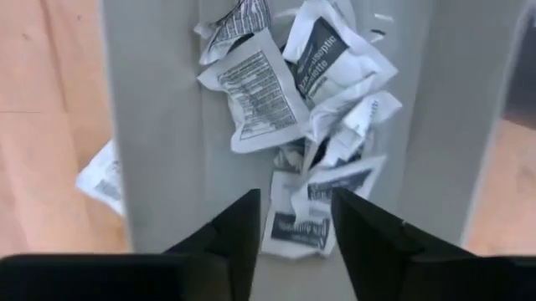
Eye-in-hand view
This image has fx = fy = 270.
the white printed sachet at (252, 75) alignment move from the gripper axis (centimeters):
left 1.9; up 4.3
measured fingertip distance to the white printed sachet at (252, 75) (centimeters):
7.1
